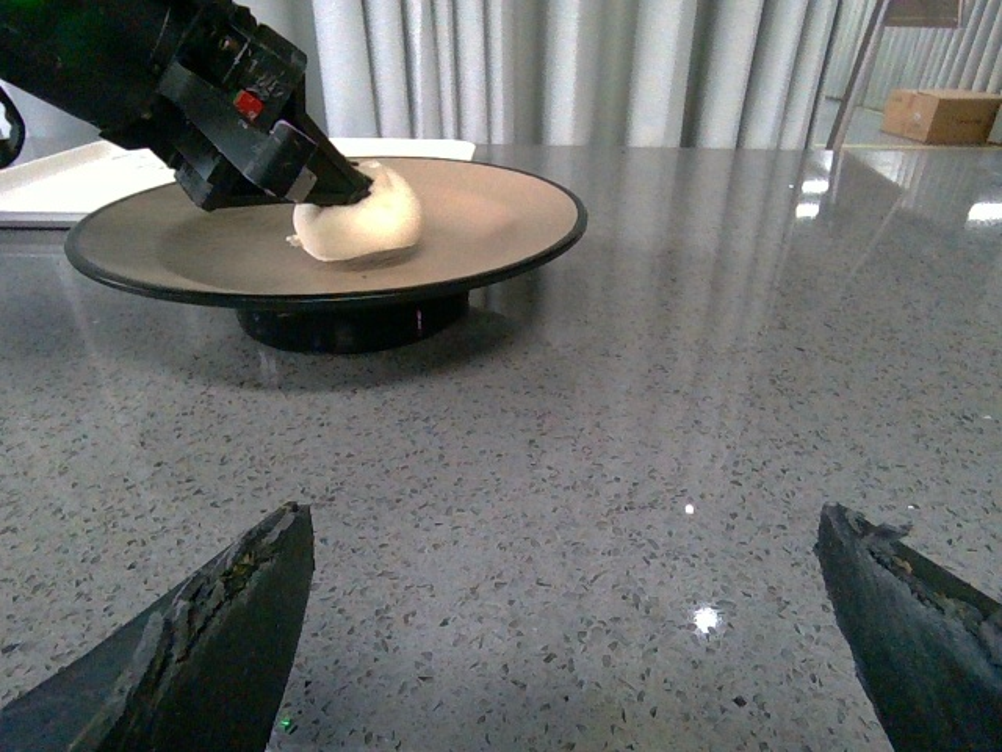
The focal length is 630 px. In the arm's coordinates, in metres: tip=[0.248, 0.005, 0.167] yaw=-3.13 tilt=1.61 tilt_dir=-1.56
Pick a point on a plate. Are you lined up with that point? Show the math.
Plate: pixel (498, 223)
Spot straight below the gripper: (547, 737)
Error right in the picture ≈ -0.011 m
Error up in the picture ≈ 0.245 m
Picture right, in the arm's axes = (cos(yaw), sin(yaw)) = (cos(-3.13), sin(-3.13)) = (-1.000, -0.012)
Picture up, in the arm's axes = (-sin(yaw), cos(yaw)) = (0.012, -1.000)
Move = error right * picture right + error up * picture up = -0.011 * (-1.000, -0.012) + 0.245 * (0.012, -1.000) = (0.014, -0.245) m
New position = tip + move = (0.248, 0.005) + (0.014, -0.245) = (0.262, -0.240) m
Length of the move = sqrt(0.014^2 + (-0.245)^2) = 0.245 m
Lined up (within 0.02 m)? 0.245 >= 0.02, so no
